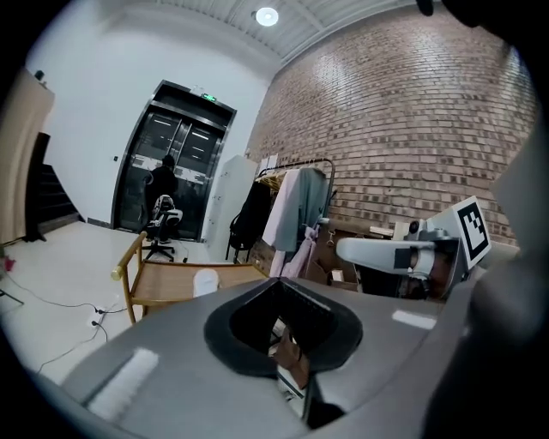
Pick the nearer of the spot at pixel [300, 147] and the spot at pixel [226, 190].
the spot at pixel [300, 147]
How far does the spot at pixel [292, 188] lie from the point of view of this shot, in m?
about 0.73 meters
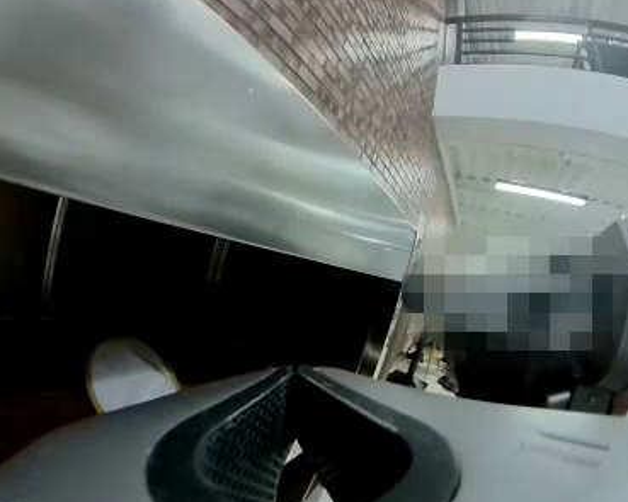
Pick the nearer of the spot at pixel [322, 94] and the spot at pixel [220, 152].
the spot at pixel [220, 152]
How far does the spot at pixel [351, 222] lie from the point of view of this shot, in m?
about 0.19 meters
